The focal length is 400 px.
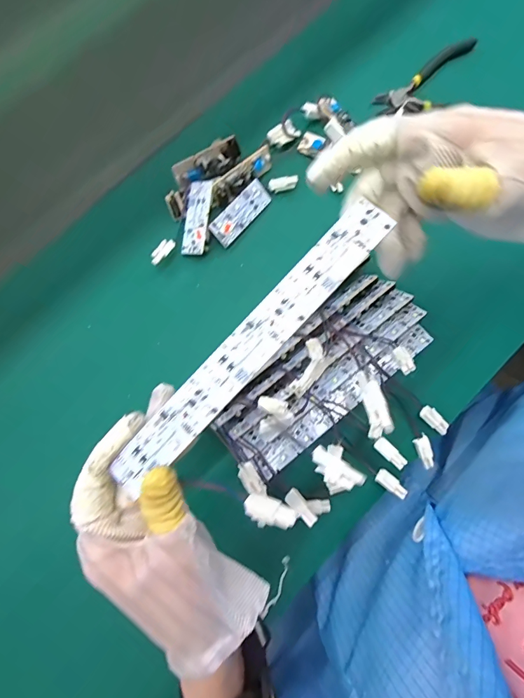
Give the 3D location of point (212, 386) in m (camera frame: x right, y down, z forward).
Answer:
(-0.026, 0.019, 0.204)

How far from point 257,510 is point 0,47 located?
23.21 inches

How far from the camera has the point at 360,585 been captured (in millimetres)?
302

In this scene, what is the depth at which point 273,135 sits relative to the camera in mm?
376

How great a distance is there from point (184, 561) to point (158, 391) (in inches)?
3.69

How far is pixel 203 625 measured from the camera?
20.3 centimetres

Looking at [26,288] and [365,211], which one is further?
[26,288]

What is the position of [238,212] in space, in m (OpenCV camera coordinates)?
(-0.021, -0.123, 0.359)

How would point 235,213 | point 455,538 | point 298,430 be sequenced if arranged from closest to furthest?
1. point 455,538
2. point 298,430
3. point 235,213

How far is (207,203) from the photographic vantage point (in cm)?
35.4

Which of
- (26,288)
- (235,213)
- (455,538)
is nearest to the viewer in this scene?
(455,538)

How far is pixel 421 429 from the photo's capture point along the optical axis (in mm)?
329

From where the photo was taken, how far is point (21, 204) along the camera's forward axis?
49.1 cm

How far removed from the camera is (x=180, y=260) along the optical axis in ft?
1.19

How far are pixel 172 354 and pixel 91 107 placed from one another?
32.2cm

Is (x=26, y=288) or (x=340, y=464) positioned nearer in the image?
(x=340, y=464)

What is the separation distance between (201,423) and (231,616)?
0.342 ft

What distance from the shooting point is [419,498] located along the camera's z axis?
351mm

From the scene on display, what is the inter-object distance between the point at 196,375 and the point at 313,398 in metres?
0.14

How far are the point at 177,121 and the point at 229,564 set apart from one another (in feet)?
1.63

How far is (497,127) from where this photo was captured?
0.20 metres

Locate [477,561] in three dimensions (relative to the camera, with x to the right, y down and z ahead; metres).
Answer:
(0.121, 0.119, 0.223)

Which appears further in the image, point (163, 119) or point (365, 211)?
point (163, 119)
